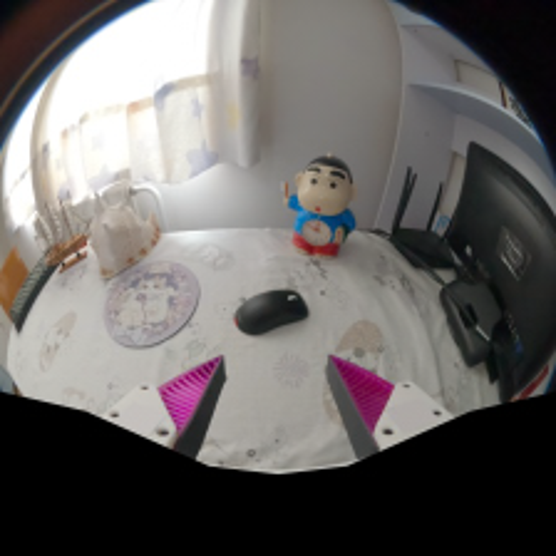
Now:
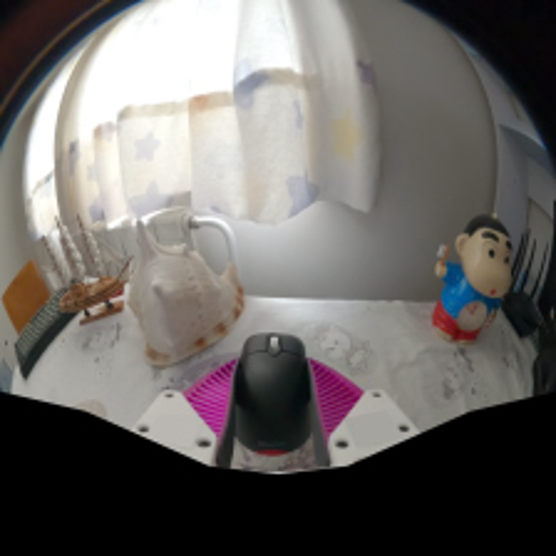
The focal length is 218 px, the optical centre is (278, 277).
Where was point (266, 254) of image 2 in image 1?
[187, 207]
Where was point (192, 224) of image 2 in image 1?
[132, 191]
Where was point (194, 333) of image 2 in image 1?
[126, 254]
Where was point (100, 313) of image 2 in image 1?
[72, 262]
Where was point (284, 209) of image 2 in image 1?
[185, 173]
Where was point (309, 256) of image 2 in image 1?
[217, 206]
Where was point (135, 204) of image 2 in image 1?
[92, 183]
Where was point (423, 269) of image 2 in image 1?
hidden
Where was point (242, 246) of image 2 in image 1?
[168, 203]
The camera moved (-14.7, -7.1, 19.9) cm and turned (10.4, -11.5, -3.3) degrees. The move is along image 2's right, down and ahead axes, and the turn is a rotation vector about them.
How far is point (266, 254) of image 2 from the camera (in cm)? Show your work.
Match in image 1: (187, 207)
Lens distortion: too large to triangulate
Depth by eye ≈ 67.1 cm
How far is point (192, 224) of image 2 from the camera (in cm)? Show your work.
Match in image 1: (132, 191)
Lens distortion: too large to triangulate
Depth by eye ≈ 55.3 cm
